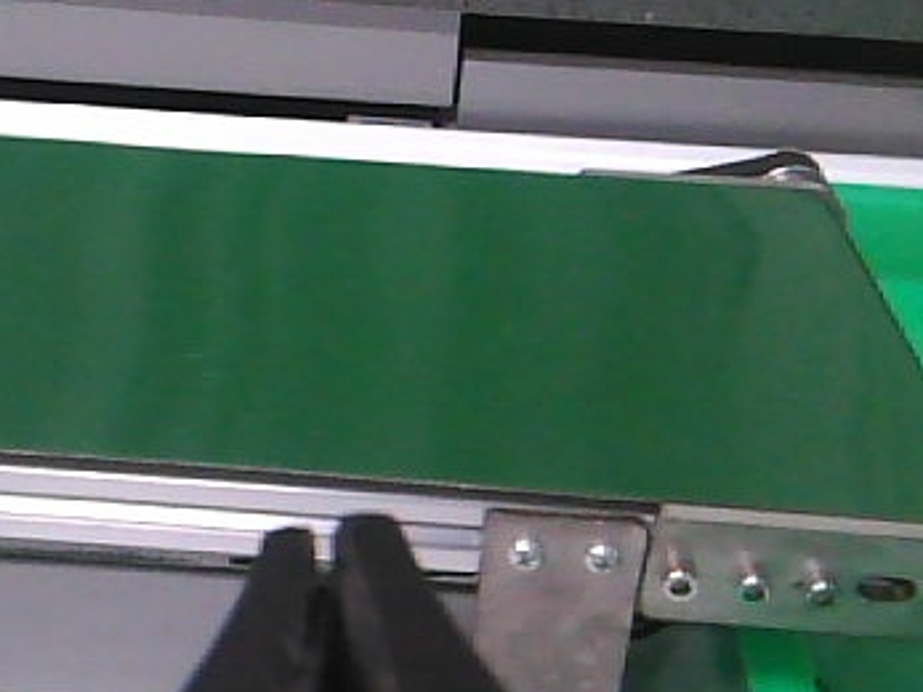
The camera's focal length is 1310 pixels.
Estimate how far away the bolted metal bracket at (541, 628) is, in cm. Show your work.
True size ≈ 3.2 cm
Opposite edges: (477, 621), (628, 638)
Size in the image = √((628 - 477)² + (638 - 621)²) = 152 px
Depth = focal length × true size / size in the image = 1310 × 3.2 / 152 = 27.6 cm
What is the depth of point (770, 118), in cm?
58.5
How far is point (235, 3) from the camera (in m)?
0.564
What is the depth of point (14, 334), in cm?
31.1
